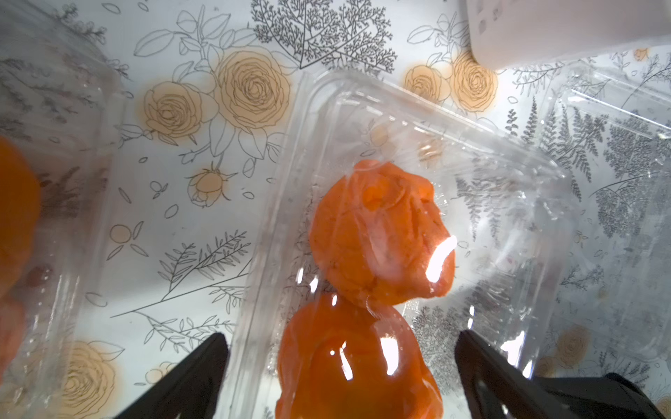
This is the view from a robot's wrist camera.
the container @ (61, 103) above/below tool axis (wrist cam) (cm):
up 7.9
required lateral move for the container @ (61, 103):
left
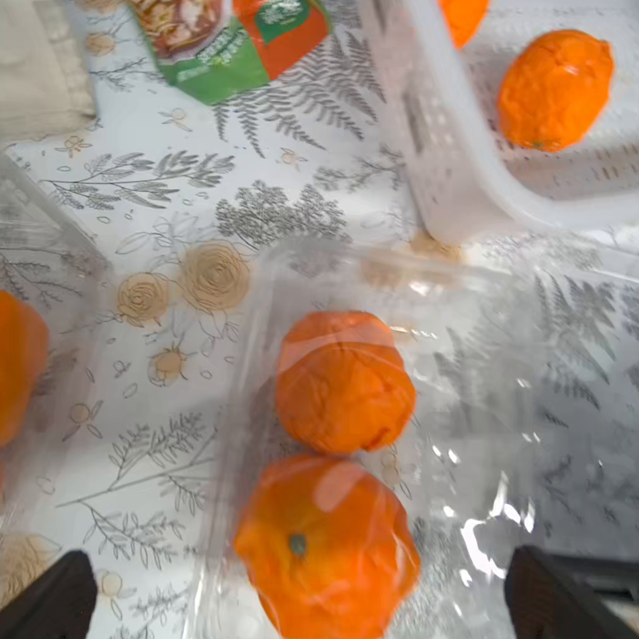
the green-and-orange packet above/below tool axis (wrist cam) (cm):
up 13.0
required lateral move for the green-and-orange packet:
left
